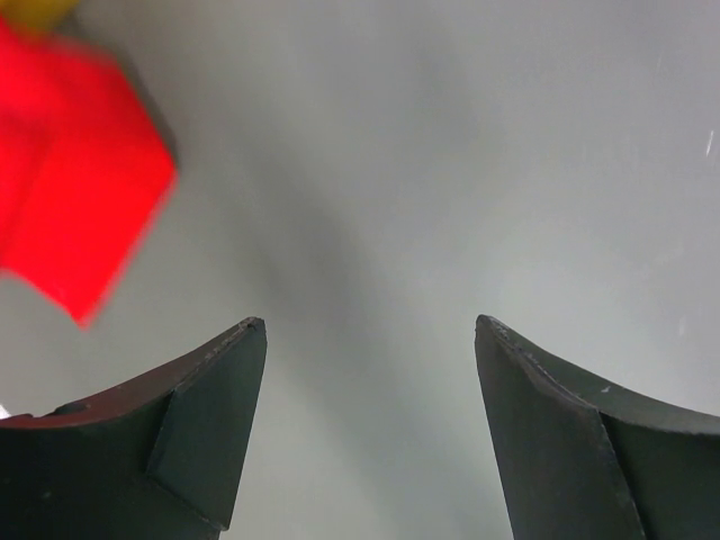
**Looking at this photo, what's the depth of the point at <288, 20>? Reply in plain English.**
Roughly 8.2 inches.

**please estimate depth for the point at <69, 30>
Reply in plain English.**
It's about 8.8 inches away.

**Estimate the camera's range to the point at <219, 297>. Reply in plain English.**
Depth: 10.1 inches.

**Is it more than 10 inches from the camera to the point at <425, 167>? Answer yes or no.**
No

